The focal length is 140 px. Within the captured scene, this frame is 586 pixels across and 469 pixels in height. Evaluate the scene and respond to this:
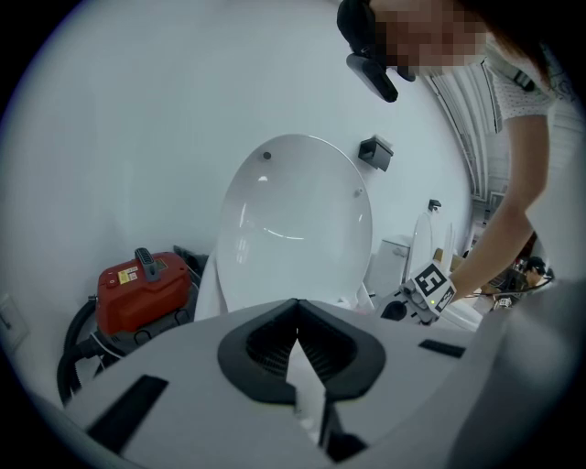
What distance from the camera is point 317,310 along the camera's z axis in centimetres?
8.7

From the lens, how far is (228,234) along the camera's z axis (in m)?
0.219

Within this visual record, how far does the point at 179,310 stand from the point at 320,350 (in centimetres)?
37.6

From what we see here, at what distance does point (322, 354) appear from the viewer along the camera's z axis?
74mm

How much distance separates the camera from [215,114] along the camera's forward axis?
1.350 ft

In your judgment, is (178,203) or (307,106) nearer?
(178,203)

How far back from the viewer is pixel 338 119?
0.573 meters

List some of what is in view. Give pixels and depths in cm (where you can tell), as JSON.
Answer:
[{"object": "white rounded lid", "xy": [293, 220], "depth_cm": 28.7}, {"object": "red box-shaped machine", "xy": [142, 289]}]

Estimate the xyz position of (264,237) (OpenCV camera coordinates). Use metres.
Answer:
(-0.058, 0.009, 0.258)

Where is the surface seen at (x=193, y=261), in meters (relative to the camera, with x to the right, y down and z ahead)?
(-0.374, 0.105, 0.439)

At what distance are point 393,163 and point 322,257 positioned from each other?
0.924 m

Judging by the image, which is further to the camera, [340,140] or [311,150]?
[340,140]

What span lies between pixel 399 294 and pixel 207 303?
39.0 cm

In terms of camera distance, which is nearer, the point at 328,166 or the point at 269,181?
the point at 269,181

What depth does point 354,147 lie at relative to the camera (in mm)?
645

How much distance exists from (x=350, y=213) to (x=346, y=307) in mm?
243

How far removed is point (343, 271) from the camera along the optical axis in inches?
13.46

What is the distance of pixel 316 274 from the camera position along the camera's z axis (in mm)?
316
